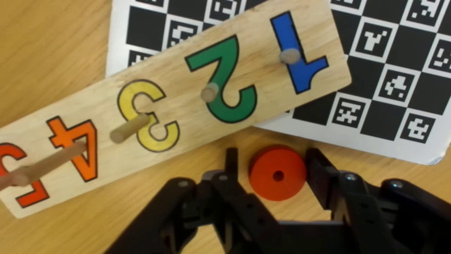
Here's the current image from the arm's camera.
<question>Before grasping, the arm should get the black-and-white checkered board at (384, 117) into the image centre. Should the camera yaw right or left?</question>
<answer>right</answer>
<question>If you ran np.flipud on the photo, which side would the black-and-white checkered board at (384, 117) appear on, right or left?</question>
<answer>right</answer>
